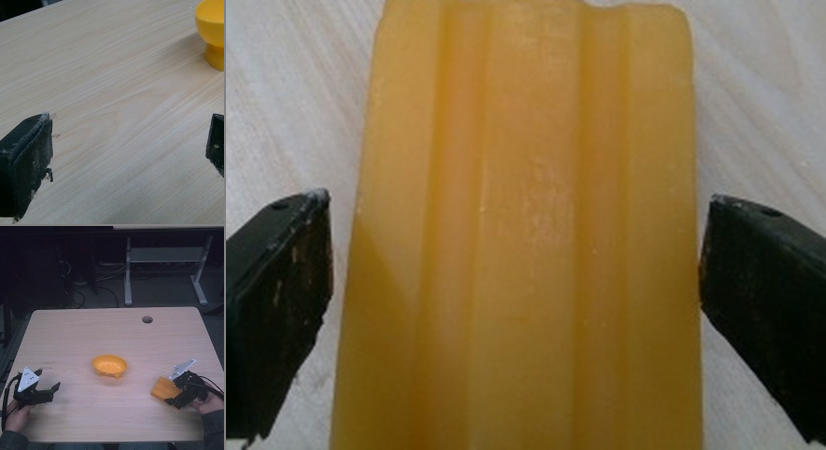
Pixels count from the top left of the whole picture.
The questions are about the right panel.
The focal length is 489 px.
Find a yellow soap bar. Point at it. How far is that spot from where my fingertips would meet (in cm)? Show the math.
Where the fingertips would meet: pixel (505, 209), depth ≈ 11.2 cm
Yellow soap bar: pixel (525, 215), depth ≈ 10.2 cm
Forward = object depth − fingertip depth = 10.2 − 11.2 = -1.0 cm
Right of the fingertips ≈ 0.3 cm
Down from the fingertips ≈ 0.1 cm
Distance = √(forward² + right² + down²) = √((-1.0)² + 0.3² + 0.1²) = 1.0 cm
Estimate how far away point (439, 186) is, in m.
0.104
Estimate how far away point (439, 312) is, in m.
0.099
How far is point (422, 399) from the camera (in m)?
0.096
